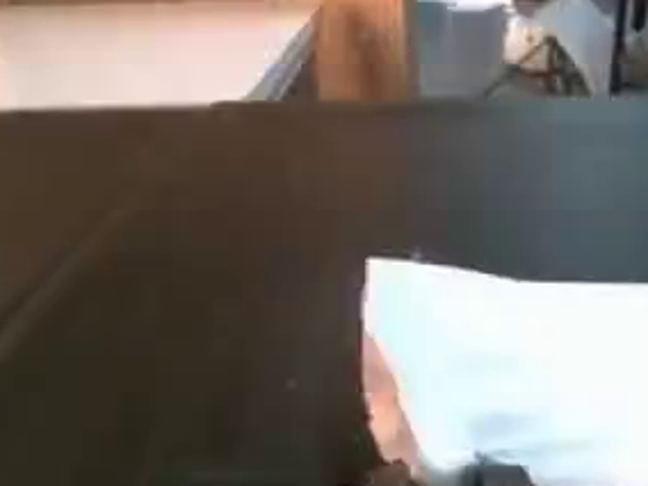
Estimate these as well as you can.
Which one is less deep in the scene, the surface at (78,83) or the surface at (233,478)? -> surface at (233,478)
Which one is less deep in the scene, the surface at (138,377) or the surface at (496,233)? -> surface at (138,377)
Which one is less deep in the scene, the surface at (122,37) or the surface at (318,320)? -> surface at (318,320)
Is the surface at (224,261) out past 0.18m from the camera? (Y/N) -> Y
From the surface at (496,233), how far is the surface at (122,37), in m? Round it. Just the number. -> 0.70
